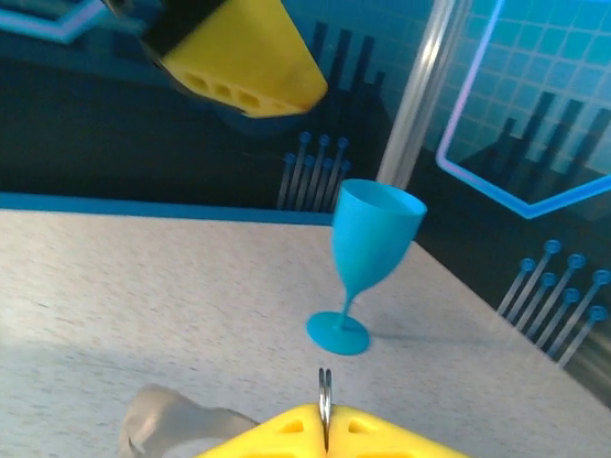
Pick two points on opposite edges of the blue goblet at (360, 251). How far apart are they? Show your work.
Real size ≈ 18.4 cm
Endpoints: (320, 346), (389, 185)
Apparent size = √((389 − 320)² + (346 − 185)²) = 175 px
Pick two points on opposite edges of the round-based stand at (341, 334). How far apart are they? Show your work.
Real size ≈ 7.2 cm
Endpoints: (307, 323), (368, 343)
Apparent size = √((368 − 307)² + (343 − 323)²) = 64 px
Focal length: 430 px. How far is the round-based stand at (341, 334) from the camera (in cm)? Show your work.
Depth = focal length × real size ÷ apparent size = 430 × 7.2 ÷ 64 = 48.4 cm
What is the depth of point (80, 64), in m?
0.543
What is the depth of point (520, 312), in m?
0.602
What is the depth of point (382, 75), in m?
0.722
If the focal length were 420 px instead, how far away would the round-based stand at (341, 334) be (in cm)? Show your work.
Depth = focal length × real size ÷ apparent size = 420 × 7.2 ÷ 64 = 47.2 cm
